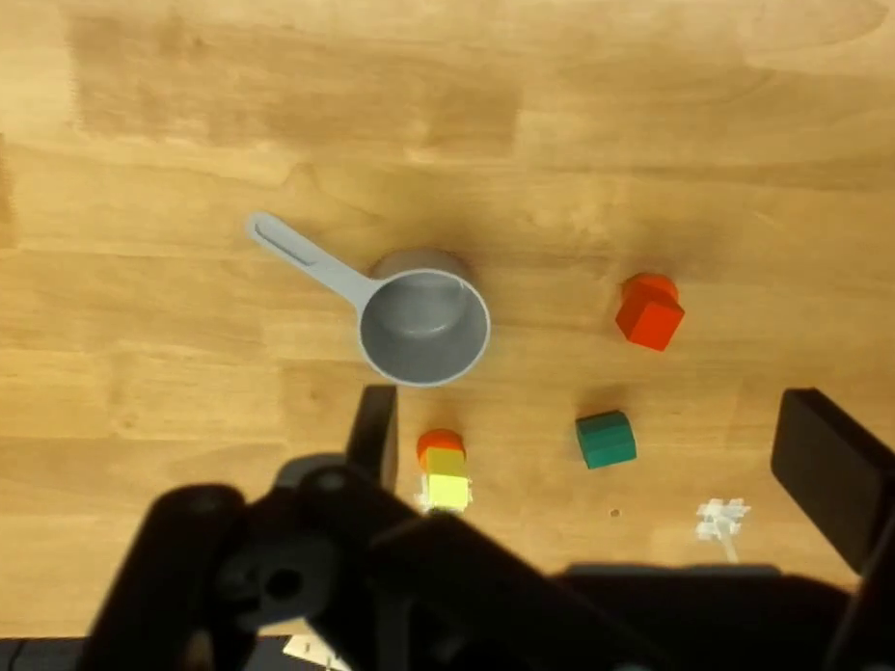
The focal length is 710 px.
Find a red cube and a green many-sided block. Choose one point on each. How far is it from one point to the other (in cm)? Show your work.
Red cube: pixel (651, 322), depth ~ 47.3 cm
Green many-sided block: pixel (606, 440), depth ~ 54.6 cm
Offset in the image plane ~ 9.2 cm
Depth offset = 54.6 - 47.3 = 7.3 cm
Total distance = sqrt(offset in the image plane**2 + depth offset**2) = sqrt(9.2**2 + 7.3**2) = 11.7 cm
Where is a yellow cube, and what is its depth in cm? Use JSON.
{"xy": [446, 485], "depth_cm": 52.0}
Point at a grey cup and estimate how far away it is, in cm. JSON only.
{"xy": [423, 334], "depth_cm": 51.9}
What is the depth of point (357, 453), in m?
0.127
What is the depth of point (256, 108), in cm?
43.9
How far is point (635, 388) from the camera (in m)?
0.563
